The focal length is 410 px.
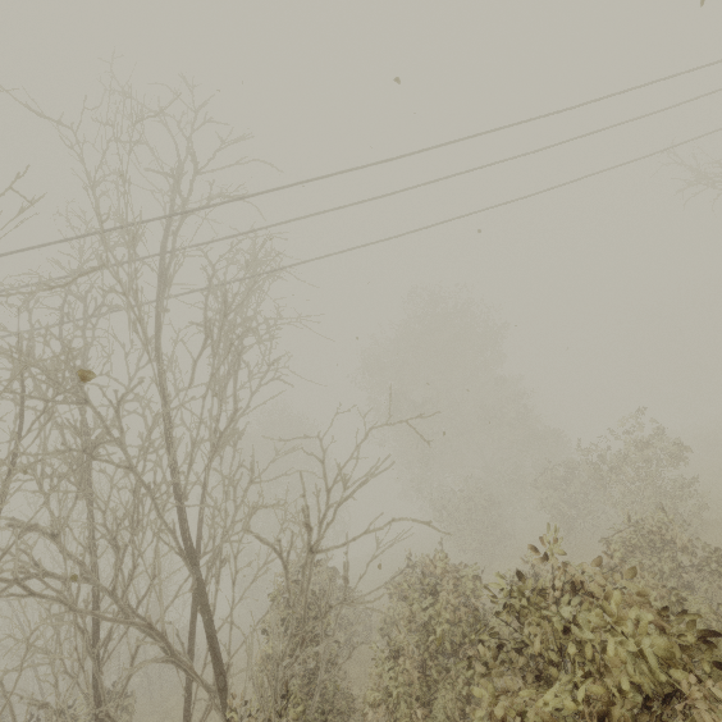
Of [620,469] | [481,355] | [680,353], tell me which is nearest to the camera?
[620,469]

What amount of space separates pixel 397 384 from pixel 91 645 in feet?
75.7

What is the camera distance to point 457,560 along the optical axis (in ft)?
76.6

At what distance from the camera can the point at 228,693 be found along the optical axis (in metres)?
5.84

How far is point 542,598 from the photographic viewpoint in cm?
443

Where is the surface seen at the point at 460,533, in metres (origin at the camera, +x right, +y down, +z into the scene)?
(5.07, 8.66, 20.81)

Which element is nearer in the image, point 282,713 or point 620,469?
point 282,713

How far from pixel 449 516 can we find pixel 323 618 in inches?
674

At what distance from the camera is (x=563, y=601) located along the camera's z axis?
156 inches

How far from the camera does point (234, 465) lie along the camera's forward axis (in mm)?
34165

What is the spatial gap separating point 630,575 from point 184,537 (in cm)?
605

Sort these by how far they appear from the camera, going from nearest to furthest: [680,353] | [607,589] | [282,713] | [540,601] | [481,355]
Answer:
[607,589] < [540,601] < [282,713] < [481,355] < [680,353]

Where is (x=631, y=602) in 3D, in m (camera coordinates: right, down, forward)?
(2.50, 2.21, 3.75)

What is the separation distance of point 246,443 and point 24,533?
29.0m

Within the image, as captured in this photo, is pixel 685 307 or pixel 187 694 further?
pixel 685 307

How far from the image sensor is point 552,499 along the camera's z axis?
17418mm

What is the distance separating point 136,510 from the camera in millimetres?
6814

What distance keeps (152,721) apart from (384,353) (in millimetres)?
23439

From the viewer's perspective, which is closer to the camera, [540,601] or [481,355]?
[540,601]

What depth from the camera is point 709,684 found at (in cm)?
321
